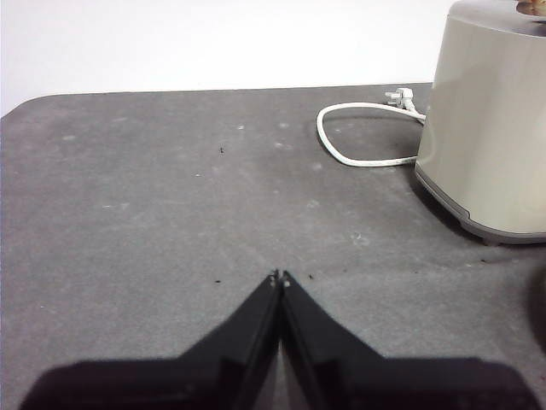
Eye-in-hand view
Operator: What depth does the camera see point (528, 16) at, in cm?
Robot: 26.1 cm
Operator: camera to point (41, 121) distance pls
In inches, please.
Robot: 24.1 in
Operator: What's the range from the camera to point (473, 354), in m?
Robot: 0.253 m
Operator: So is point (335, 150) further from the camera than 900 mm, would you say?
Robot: no
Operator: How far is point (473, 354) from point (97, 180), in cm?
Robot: 40.8 cm
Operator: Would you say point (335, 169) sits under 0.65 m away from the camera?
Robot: yes
